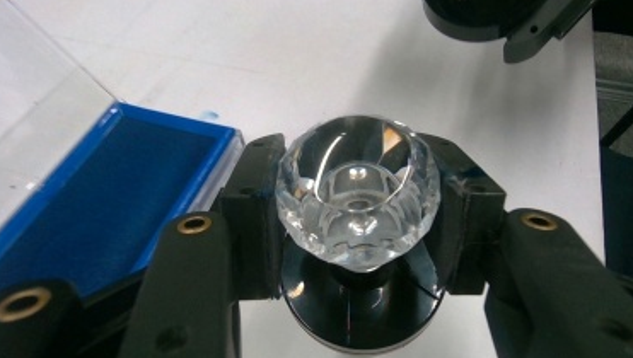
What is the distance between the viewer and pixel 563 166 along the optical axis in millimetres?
196

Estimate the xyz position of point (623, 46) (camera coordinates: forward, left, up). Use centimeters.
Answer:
(117.5, -100.1, 43.1)

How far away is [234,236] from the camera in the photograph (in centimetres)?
8.1

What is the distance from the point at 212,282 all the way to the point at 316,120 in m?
0.18

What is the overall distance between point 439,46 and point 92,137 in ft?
0.75

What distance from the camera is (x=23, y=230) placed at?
0.608ft

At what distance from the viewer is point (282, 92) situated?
247mm

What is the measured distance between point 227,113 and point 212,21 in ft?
0.35

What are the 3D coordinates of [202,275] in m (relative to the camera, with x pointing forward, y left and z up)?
(0.063, 0.019, -0.016)

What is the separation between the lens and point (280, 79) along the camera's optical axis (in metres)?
0.26

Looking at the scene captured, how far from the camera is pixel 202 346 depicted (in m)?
0.05

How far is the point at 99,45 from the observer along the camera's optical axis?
0.977 ft

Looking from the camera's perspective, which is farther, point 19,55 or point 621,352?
point 19,55

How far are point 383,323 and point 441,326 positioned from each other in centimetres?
7.3

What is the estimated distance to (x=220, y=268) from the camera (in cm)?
6.5

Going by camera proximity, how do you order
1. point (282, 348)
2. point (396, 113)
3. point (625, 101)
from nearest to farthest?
point (282, 348), point (396, 113), point (625, 101)

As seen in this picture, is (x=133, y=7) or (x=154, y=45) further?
(x=133, y=7)

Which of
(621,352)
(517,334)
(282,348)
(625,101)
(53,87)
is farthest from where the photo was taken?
(625,101)

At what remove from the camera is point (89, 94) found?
265 millimetres

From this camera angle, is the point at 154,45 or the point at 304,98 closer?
the point at 304,98

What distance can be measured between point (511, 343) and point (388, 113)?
176 millimetres

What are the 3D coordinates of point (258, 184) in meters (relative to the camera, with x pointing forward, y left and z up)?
(0.081, 0.013, -0.001)

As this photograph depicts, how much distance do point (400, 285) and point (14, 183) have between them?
239 mm
